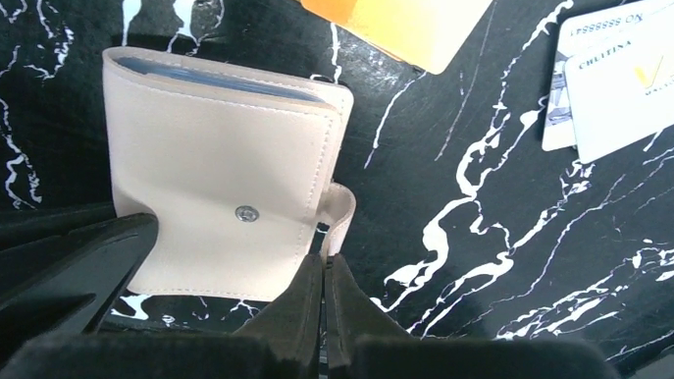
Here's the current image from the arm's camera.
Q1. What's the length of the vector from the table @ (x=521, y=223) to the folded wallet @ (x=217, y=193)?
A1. It's about 14.6 centimeters.

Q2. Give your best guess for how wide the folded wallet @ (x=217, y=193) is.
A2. Around 7.8 centimeters, I'd say.

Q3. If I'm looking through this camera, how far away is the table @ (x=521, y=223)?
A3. Estimated at 20.8 centimeters.

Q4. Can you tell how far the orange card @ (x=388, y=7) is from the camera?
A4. 12.9 centimeters.

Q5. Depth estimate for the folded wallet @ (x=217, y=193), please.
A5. About 15.5 centimeters.

